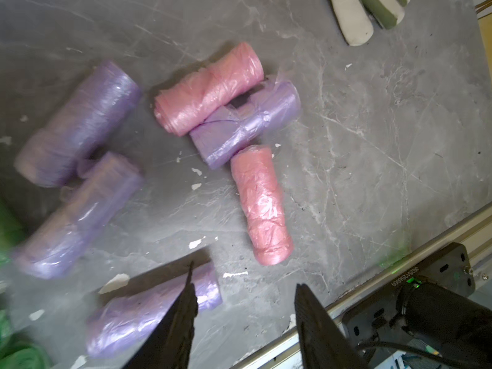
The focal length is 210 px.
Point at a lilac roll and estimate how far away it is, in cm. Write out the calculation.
Pixel: (246, 124)
Endpoints: (198, 151), (295, 87)
Size in pixels = √((295 - 198)² + (151 - 87)²) = 116 px
Real size ≈ 10.5 cm
Distance = focal length × real size / size in pixels = 210 × 10.5 / 116 = 19.0 cm
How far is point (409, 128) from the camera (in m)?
0.268
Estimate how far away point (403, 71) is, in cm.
26.4
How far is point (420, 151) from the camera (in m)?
0.272
